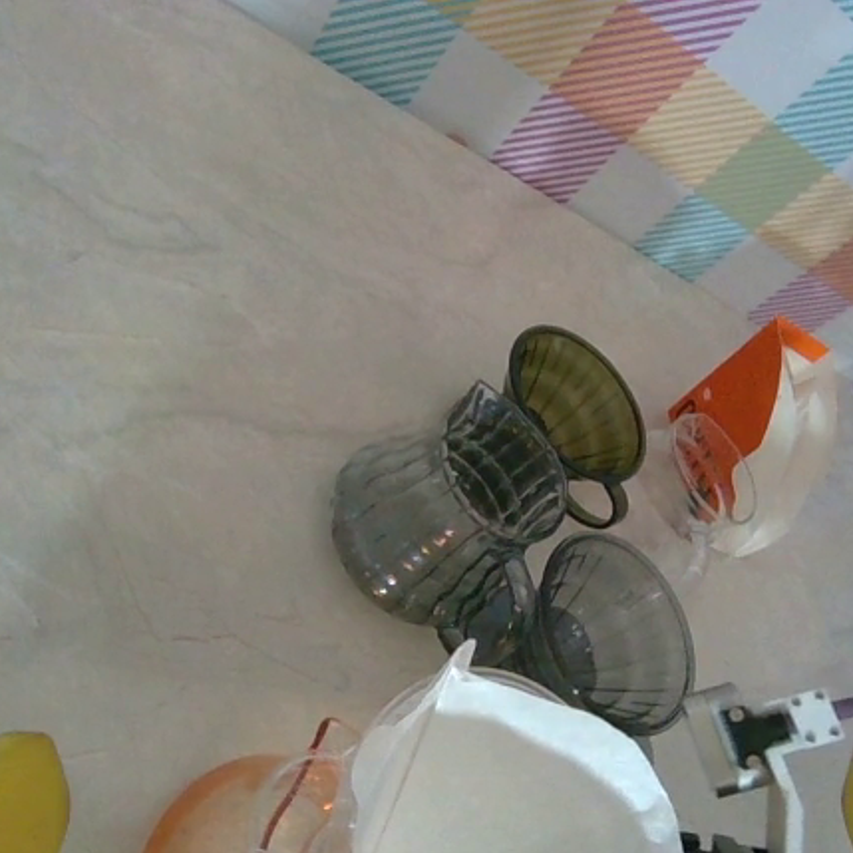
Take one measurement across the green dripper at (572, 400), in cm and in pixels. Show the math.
Real size ≈ 11.8 cm
Edges: (534, 329), (627, 504)
Size in the image = √((627 − 534)² + (504 − 329)²) = 198 px
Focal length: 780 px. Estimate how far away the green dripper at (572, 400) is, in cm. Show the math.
Depth = focal length × real size ÷ size in the image = 780 × 11.8 ÷ 198 = 46.5 cm
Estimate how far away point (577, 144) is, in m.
0.679
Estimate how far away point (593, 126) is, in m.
0.664
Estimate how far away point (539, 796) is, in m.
0.221
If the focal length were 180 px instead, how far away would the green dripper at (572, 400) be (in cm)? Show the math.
Depth = focal length × real size ÷ size in the image = 180 × 11.8 ÷ 198 = 10.7 cm
